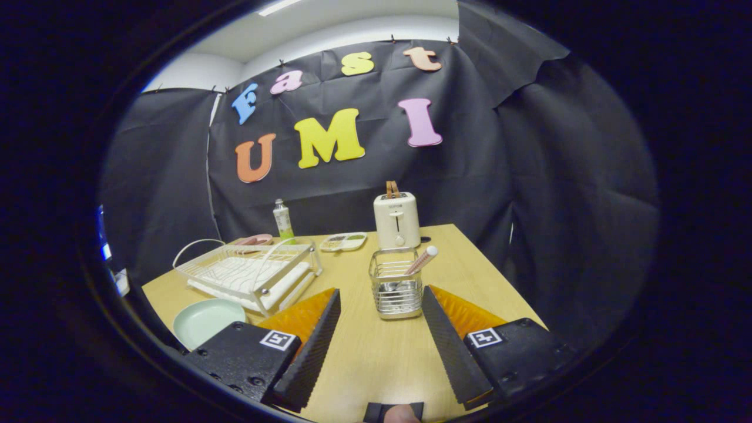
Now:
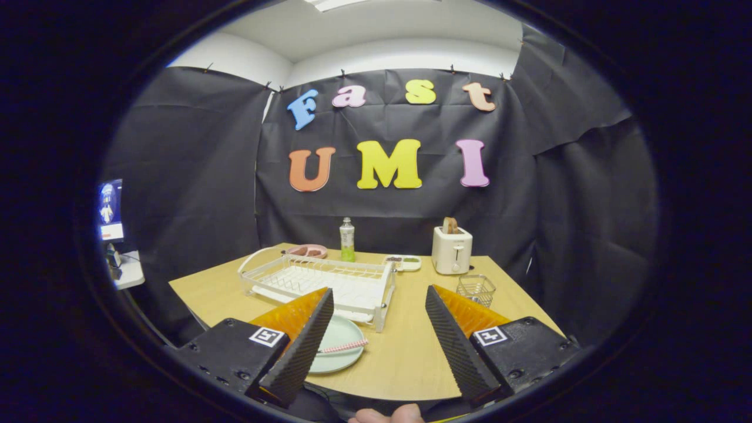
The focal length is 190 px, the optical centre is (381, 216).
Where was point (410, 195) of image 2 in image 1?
[354, 166]
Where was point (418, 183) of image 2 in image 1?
[361, 152]
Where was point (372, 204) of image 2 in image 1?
[316, 183]
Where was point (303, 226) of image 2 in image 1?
[256, 218]
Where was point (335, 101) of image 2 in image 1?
[273, 89]
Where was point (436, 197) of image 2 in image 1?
[382, 163]
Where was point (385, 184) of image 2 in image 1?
[326, 159]
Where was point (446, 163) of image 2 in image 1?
[389, 127]
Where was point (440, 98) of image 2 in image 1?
[379, 66]
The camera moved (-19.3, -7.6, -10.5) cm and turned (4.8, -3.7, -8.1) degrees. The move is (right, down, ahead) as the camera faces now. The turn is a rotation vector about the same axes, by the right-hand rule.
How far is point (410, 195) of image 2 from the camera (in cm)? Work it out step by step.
Same point in image 1: (354, 166)
Lens distortion: too large to triangulate
Depth ≈ 96.8 cm
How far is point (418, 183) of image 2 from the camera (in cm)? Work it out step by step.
Same point in image 1: (361, 152)
Lens distortion: too large to triangulate
Depth ≈ 95.9 cm
